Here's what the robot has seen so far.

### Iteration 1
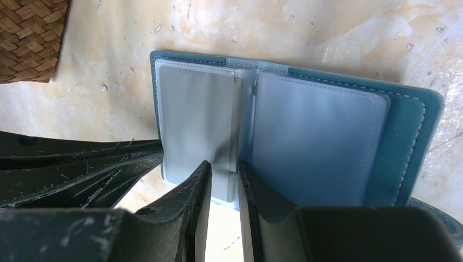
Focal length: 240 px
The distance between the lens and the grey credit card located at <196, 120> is 15 cm.
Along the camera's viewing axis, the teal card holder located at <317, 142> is 11 cm out.
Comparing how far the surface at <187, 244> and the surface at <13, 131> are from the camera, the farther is the surface at <13, 131>.
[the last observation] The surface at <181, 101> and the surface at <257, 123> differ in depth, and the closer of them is the surface at <257, 123>.
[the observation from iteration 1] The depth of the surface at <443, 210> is 11 cm.

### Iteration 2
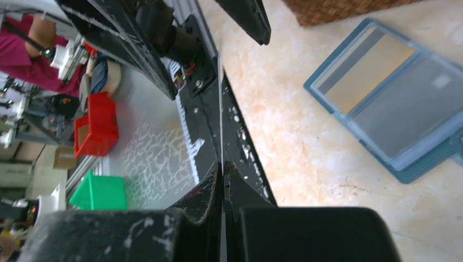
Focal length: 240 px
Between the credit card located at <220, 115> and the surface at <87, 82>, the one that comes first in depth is the credit card located at <220, 115>.
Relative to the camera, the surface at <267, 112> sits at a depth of 34 cm.

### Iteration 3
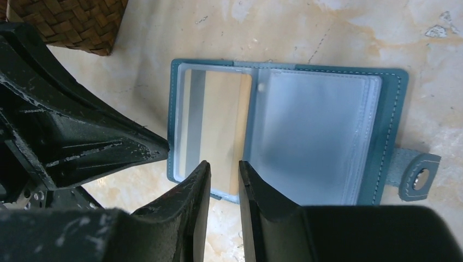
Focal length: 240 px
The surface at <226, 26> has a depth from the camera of 17 cm.
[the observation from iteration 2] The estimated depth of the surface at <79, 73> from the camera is 141 cm.

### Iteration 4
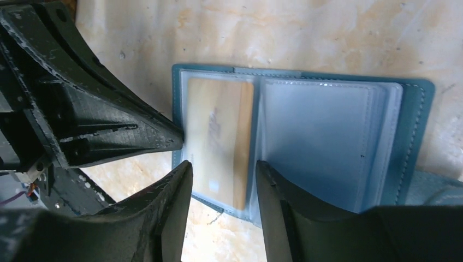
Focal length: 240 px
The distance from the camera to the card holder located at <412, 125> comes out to 11 cm.
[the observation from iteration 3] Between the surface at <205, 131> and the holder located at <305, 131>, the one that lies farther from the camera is the surface at <205, 131>.
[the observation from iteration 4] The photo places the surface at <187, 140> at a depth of 18 cm.
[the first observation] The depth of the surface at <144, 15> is 16 cm.
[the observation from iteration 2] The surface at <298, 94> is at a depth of 31 cm.
